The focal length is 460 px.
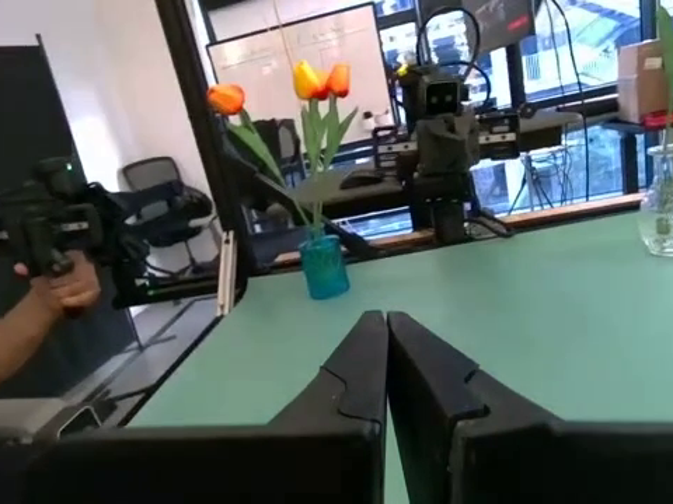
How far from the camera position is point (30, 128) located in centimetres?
223.7

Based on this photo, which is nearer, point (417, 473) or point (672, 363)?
point (417, 473)

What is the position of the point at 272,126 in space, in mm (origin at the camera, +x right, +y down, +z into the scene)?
(-329, -652, 2380)

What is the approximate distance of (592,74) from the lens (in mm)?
3113

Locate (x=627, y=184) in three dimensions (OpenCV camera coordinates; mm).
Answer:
(1655, -386, 2524)

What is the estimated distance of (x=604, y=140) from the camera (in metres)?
2.605

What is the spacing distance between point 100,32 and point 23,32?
0.584 m

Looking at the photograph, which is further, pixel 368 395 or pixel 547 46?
pixel 547 46

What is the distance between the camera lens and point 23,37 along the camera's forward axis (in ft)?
8.836

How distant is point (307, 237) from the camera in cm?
68.7

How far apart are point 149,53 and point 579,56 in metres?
3.024

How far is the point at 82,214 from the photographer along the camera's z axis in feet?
1.953

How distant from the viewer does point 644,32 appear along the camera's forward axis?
2.984 m

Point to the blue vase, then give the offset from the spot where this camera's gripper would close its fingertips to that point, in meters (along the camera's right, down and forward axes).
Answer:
(323,266), offset (-0.032, 0.003, 0.556)

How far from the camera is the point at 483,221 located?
0.749 m

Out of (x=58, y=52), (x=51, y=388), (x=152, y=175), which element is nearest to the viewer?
(x=51, y=388)

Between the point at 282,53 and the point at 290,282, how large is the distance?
282.7 centimetres

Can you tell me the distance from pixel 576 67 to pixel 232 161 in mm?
3188
